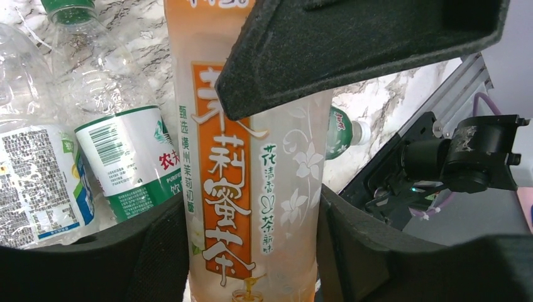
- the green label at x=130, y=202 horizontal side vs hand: Left.
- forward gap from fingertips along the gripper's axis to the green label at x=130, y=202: 1.8 cm.
